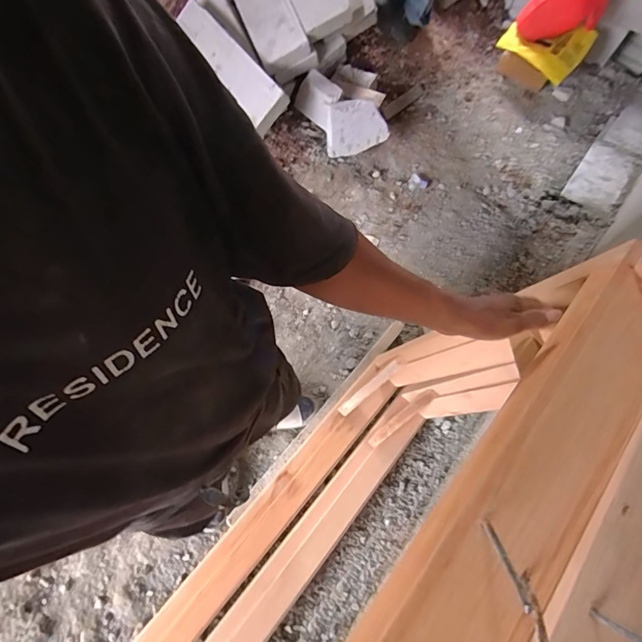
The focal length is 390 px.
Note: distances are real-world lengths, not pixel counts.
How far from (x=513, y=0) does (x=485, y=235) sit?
1.468 metres

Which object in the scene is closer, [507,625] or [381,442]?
[507,625]

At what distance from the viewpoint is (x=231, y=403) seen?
1.270 ft

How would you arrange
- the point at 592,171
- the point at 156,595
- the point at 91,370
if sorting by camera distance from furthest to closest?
the point at 592,171
the point at 156,595
the point at 91,370

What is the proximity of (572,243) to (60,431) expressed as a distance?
6.000ft

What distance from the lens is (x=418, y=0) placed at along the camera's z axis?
5.959 feet

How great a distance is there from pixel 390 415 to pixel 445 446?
20.7cm

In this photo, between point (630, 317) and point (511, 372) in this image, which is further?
point (511, 372)

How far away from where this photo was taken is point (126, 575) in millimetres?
1065

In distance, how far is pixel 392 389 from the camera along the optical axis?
1228 mm

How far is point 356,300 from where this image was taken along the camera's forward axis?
0.432 meters

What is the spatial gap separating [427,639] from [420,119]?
6.573 feet

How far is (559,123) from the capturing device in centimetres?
190.1

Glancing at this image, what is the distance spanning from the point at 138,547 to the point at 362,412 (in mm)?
743

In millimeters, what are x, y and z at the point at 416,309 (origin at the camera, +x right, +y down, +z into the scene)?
(104, -13, 430)

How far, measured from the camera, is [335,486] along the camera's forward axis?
1.161m

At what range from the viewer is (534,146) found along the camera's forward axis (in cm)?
182.9

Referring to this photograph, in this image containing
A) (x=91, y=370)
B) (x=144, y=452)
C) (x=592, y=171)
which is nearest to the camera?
(x=91, y=370)

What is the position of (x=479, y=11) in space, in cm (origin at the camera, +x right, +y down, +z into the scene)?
(84.6, -165.2, 210.2)

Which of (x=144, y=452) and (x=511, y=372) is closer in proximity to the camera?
(x=144, y=452)

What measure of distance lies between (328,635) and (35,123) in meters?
1.218

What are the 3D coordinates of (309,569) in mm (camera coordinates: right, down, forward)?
(-32, 674, 1066)

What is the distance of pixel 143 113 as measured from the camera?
190mm
